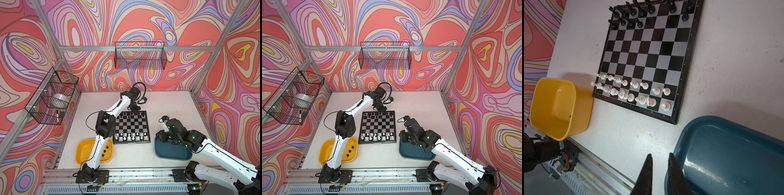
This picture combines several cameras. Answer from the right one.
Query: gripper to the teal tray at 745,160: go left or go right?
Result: Right.
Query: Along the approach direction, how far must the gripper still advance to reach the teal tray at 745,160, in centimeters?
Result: 6.2 centimeters.
